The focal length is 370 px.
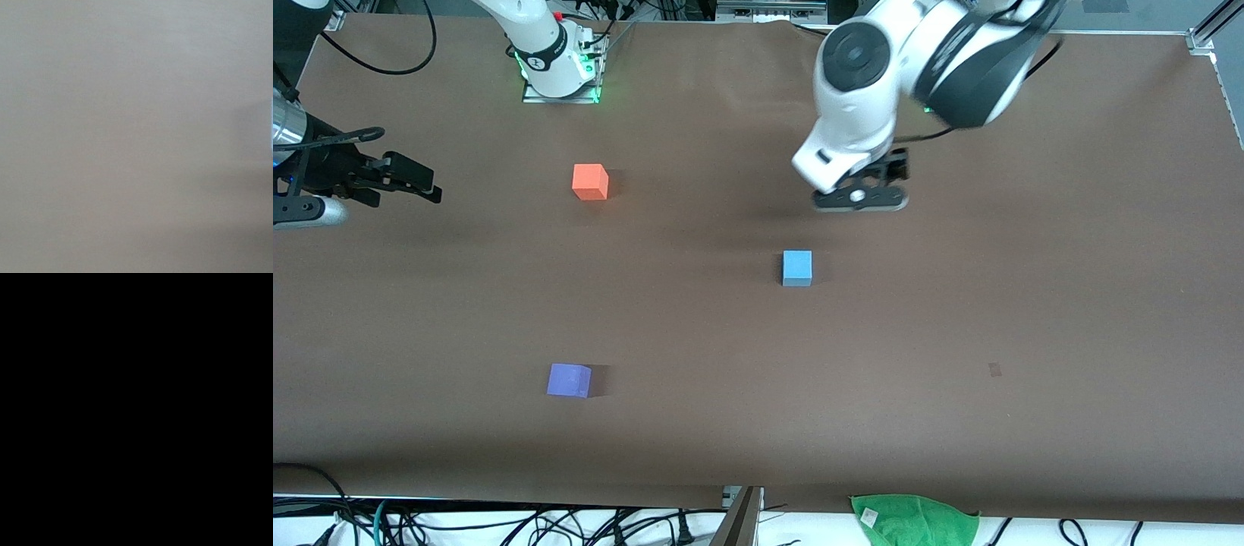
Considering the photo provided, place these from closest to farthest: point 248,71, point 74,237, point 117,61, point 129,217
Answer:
point 248,71, point 117,61, point 129,217, point 74,237

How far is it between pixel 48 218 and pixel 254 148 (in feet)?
1.013

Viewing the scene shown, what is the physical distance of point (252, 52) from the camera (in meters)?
0.415

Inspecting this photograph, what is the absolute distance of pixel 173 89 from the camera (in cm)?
45.0

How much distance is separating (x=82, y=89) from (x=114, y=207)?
6.38 inches

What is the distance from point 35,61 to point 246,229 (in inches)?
13.70

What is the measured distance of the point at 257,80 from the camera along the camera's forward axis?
41.8 centimetres

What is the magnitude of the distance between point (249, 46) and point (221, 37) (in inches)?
1.30

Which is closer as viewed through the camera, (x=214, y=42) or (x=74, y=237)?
(x=214, y=42)

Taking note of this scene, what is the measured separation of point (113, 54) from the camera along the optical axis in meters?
0.465

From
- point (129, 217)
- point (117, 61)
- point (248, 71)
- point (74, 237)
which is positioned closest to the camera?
point (248, 71)

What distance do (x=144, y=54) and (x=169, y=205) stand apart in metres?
0.195

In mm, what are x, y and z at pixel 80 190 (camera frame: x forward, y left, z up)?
(514, 77, -76)

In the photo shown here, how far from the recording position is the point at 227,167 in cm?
44.7

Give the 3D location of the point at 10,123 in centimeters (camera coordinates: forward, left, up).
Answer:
(52.7, 17.0, 1.6)

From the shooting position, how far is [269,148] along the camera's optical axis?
1.401 feet

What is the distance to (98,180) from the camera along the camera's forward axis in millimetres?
503

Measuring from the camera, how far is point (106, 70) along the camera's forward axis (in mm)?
471

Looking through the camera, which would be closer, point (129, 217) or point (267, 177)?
point (267, 177)

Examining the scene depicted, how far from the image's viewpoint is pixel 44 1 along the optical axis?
47.9 centimetres

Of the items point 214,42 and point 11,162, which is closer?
point 214,42

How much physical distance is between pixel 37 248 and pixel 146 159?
0.743ft

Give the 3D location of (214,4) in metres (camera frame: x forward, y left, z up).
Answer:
(0.418, -0.089, 0.148)
